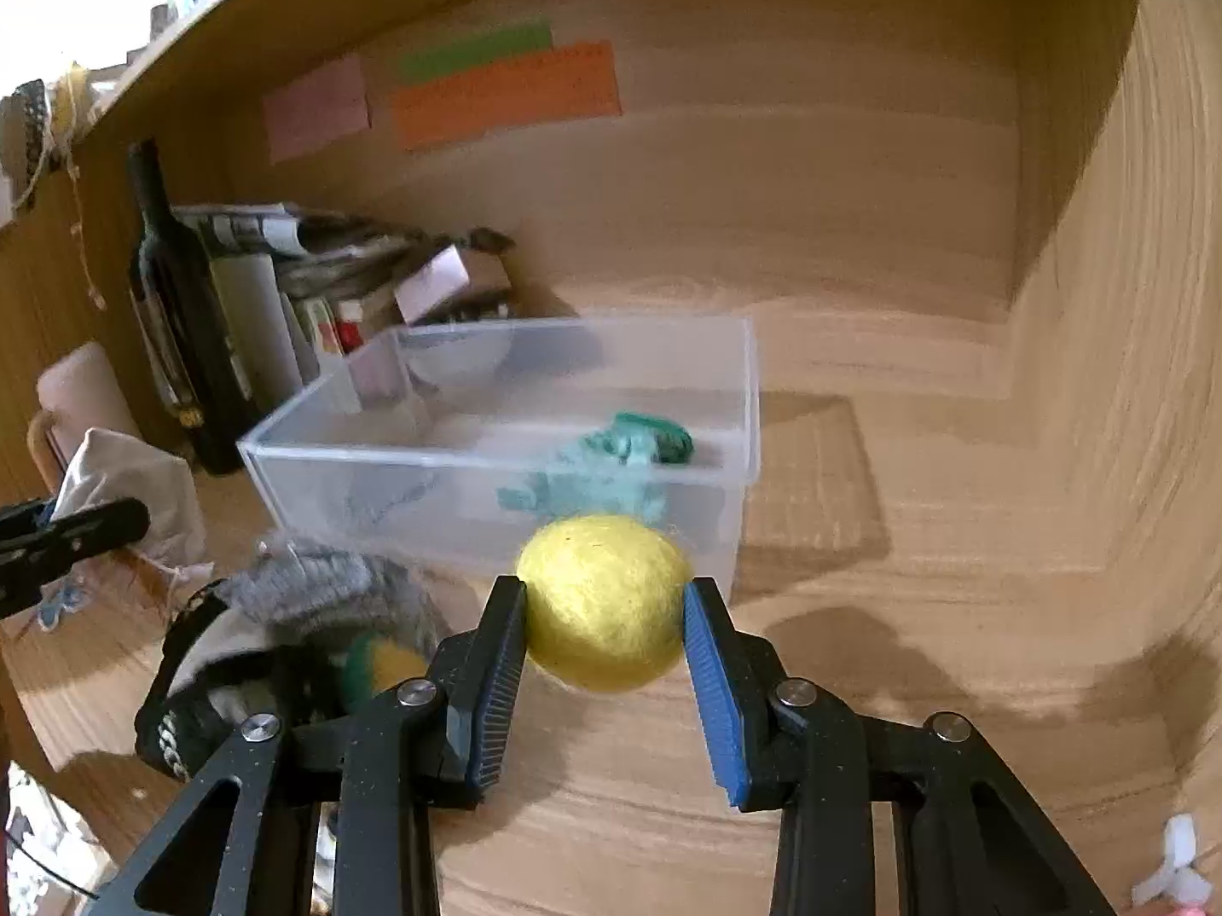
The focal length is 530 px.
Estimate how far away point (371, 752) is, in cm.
6.0
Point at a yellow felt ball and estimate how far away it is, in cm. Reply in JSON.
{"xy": [604, 579], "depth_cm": 11.8}
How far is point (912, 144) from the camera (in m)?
0.287
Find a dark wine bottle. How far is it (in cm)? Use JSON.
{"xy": [196, 368], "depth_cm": 32.0}
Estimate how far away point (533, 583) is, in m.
0.122
